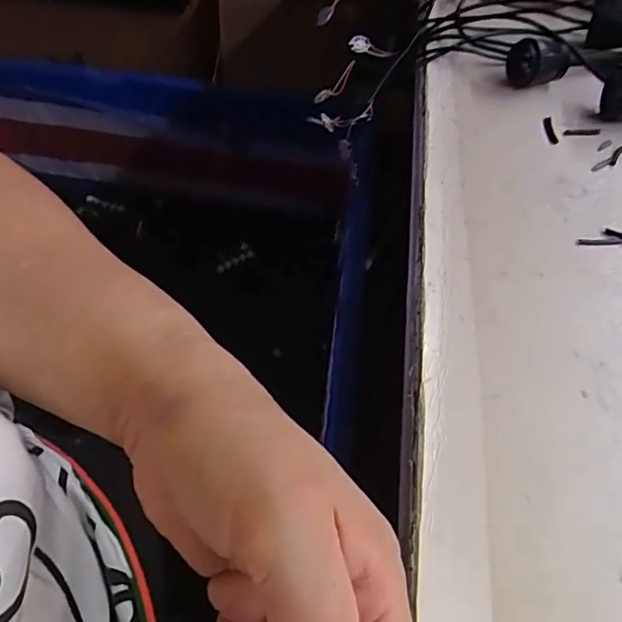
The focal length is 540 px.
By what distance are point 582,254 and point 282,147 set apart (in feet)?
2.278

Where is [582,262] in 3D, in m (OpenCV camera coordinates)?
(0.138, -0.024, 0.273)

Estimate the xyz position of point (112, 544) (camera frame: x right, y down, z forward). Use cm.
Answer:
(-9.5, 11.2, 25.5)

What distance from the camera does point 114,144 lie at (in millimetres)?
960

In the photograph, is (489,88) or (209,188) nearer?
(489,88)

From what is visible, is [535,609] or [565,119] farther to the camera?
[565,119]

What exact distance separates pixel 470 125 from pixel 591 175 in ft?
0.250

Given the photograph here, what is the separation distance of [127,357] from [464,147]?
0.784ft

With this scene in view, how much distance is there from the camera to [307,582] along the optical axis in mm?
117

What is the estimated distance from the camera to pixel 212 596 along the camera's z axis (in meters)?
0.176

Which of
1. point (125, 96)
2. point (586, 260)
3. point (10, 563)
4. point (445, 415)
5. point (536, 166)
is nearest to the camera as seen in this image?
point (10, 563)

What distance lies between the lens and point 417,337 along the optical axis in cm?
24.5

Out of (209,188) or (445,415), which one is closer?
(445,415)

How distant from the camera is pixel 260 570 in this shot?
4.73 inches

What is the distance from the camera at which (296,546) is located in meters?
0.118

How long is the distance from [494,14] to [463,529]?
350 mm

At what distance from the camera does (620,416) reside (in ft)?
0.737

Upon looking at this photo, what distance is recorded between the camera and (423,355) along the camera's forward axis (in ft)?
0.776

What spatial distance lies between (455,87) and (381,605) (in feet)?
1.035

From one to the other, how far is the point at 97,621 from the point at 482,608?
0.156 m

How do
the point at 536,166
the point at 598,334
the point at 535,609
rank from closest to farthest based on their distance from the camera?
1. the point at 535,609
2. the point at 598,334
3. the point at 536,166

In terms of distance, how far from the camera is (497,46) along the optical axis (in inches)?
14.74

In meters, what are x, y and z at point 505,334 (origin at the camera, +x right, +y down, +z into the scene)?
(0.088, 0.011, 0.244)
